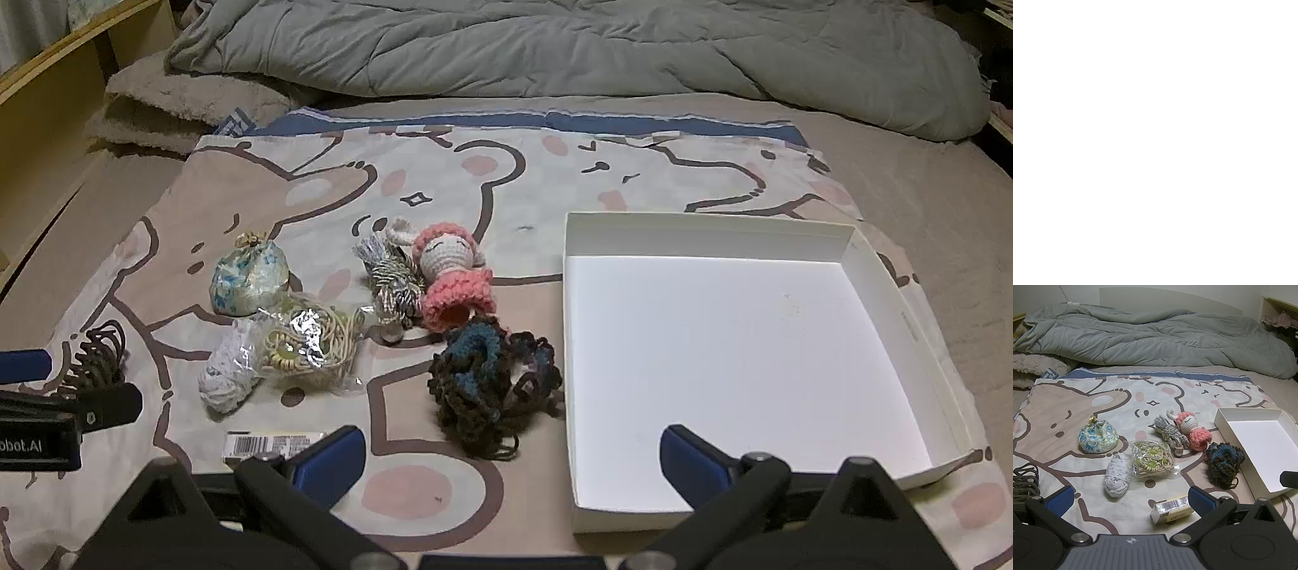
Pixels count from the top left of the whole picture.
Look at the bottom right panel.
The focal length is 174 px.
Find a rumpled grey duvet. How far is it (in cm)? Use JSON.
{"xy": [1154, 338], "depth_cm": 74.1}
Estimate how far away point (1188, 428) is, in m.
0.385
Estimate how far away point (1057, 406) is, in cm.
50.2
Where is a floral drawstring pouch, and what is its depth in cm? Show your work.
Pixel: (1098, 438)
Edge pixels: (1086, 454), (1109, 423)
Apparent span = sqrt((1109 - 1086)^2 + (454 - 423)^2) = 39 px
Real span ≈ 9.2 cm
Depth = focal length * real span / apparent span = 174 * 9.2 / 39 = 41.0 cm
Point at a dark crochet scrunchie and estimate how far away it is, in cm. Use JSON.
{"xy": [1224, 464], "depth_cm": 30.0}
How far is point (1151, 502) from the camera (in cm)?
30.2
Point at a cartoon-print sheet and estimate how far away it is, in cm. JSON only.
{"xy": [1057, 407], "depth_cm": 49.7}
